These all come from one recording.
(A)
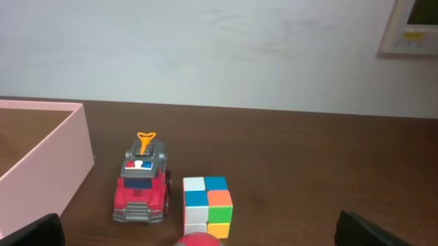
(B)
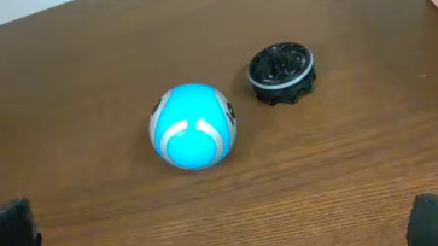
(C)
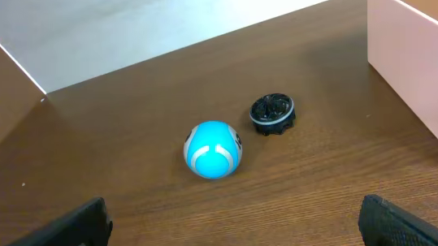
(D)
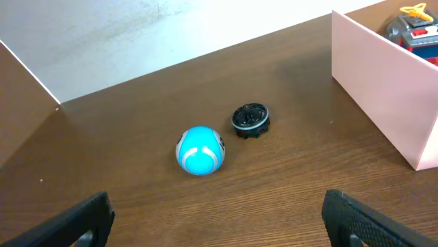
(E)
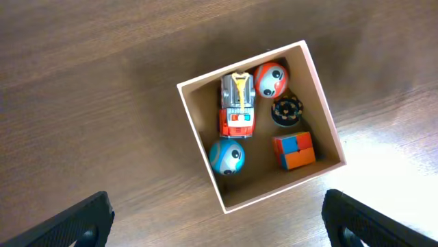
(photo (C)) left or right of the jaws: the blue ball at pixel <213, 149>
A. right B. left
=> B
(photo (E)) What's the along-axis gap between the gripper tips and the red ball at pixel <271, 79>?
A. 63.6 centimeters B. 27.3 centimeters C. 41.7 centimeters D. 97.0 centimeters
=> B
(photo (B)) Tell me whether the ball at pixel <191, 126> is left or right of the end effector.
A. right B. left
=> B
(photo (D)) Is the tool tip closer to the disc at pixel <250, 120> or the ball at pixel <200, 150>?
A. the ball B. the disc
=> A
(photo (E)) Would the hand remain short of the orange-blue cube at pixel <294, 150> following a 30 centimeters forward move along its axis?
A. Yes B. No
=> B
